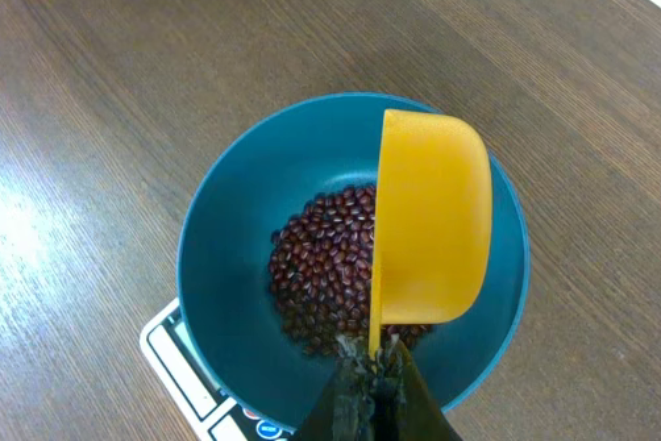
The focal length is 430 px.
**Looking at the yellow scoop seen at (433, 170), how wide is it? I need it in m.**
0.029 meters

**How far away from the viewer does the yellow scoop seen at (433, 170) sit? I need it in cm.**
10.7 centimeters

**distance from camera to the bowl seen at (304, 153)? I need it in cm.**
25.8 centimeters

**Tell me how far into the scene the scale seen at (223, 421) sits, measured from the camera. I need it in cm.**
26.0 centimeters

